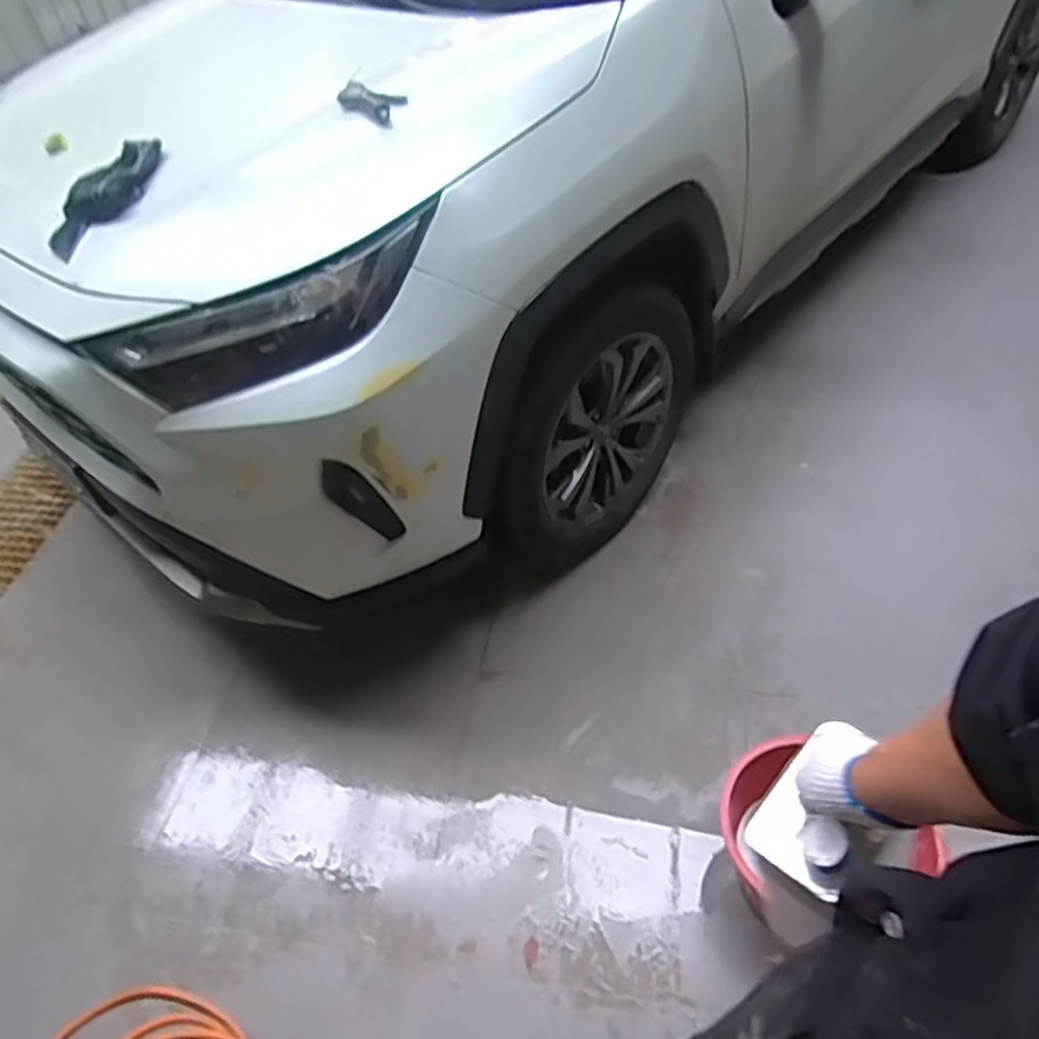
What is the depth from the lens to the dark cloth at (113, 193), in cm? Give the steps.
Edge pixels: (48, 242), (162, 143)
Physical span across the view ≈ 25.8 cm
Span in the image = √((162 − 48)² + (242 − 143)²) = 151 px
Focal length ≈ 730 px
Distance from the camera = focal length × physical span / span in the image = 730 × 25.8 / 151 = 124.7 cm
